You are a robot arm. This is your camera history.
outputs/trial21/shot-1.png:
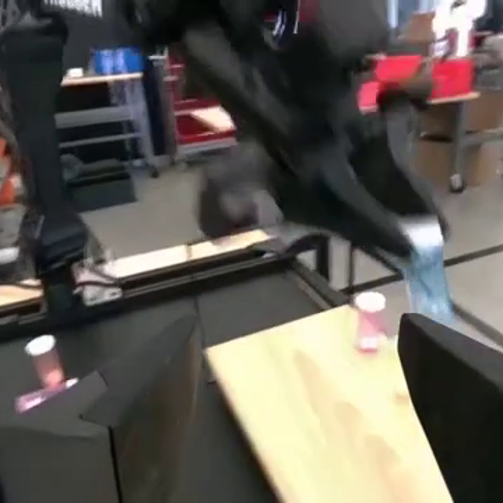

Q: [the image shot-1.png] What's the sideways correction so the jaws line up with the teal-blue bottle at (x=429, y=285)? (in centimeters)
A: Right 9 centimeters.
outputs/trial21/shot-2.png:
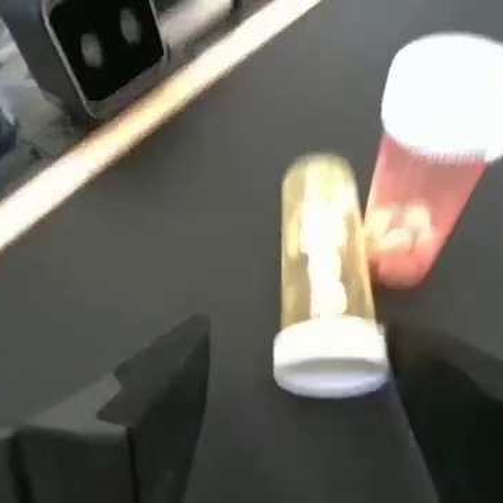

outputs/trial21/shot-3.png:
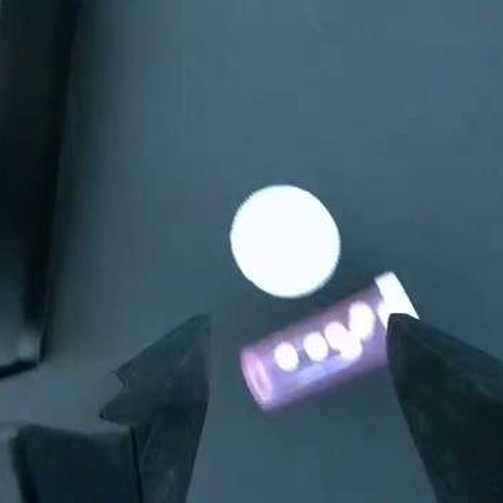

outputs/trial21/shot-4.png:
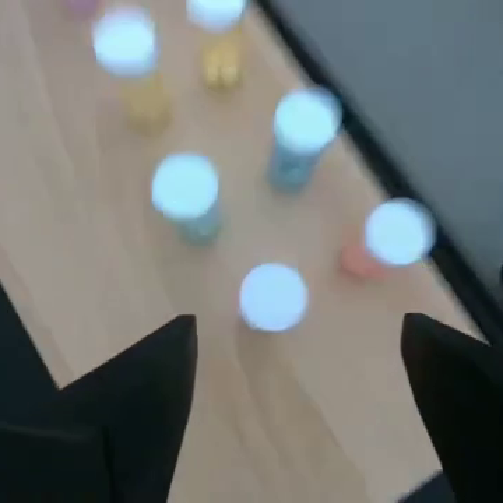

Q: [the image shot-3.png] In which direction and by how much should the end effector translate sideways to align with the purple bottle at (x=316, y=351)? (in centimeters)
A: Right 1 centimeter.
